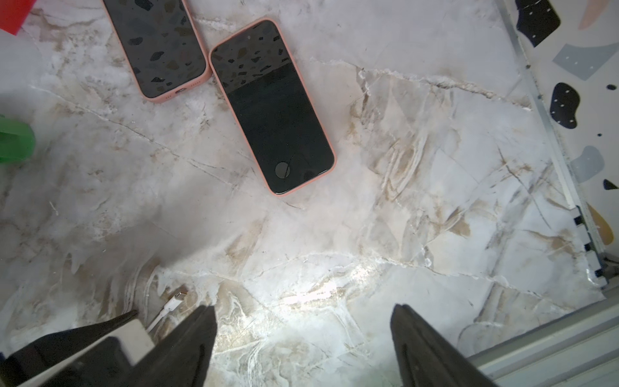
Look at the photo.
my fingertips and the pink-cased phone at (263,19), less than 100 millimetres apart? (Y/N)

N.

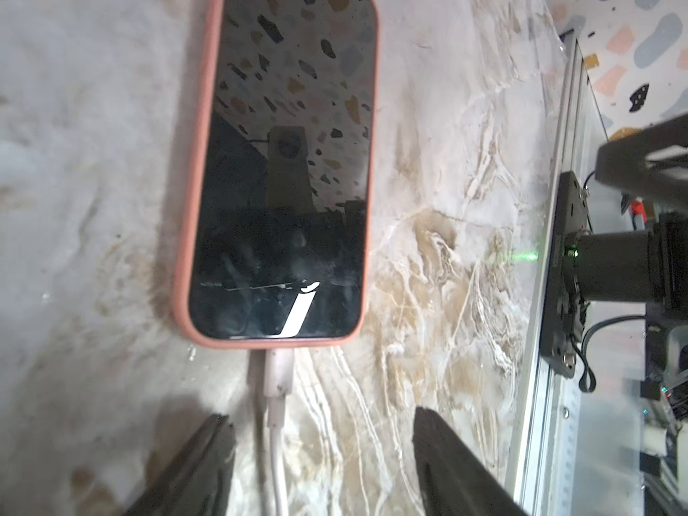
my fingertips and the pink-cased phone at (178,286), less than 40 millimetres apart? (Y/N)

N.

